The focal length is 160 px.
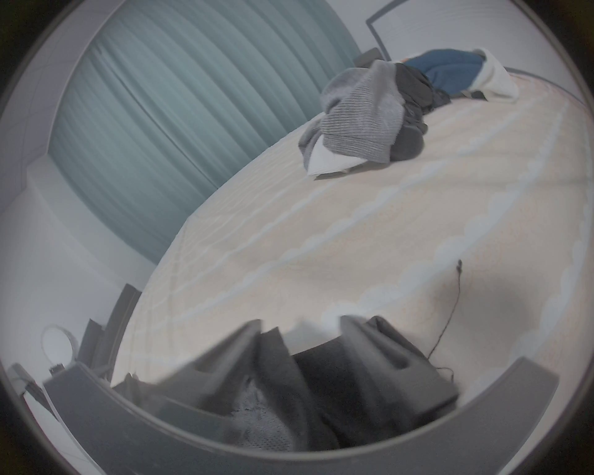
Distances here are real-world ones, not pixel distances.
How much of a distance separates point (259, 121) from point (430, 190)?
4.495 ft

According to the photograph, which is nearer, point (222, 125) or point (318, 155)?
point (318, 155)

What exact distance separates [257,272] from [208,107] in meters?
1.451

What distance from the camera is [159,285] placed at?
0.446m

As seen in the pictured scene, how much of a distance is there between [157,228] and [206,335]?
6.648 ft

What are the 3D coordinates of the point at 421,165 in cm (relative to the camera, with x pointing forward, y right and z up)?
(13.2, 13.0, 7.5)

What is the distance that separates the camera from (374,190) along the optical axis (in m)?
0.150

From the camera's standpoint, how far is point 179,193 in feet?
4.317

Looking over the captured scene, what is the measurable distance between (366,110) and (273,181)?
0.859ft

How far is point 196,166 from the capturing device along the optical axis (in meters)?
1.207

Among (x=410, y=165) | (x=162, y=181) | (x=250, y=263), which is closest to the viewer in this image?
(x=410, y=165)

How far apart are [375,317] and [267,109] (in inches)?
56.57

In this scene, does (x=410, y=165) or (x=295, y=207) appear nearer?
(x=410, y=165)

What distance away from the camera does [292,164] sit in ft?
1.195

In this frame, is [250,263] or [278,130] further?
[278,130]

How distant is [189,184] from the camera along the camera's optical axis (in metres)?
1.287

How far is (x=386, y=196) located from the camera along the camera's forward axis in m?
0.136

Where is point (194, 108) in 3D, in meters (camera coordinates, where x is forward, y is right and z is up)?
(0.908, -0.806, 1.023)

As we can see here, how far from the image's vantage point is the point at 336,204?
0.172 meters

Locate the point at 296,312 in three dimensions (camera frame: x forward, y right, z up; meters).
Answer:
(0.116, 0.000, -0.057)

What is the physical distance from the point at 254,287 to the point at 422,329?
0.490 ft

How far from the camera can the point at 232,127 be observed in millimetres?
1073

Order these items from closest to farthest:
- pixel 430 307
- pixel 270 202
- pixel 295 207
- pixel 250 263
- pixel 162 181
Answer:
pixel 430 307 → pixel 250 263 → pixel 295 207 → pixel 270 202 → pixel 162 181
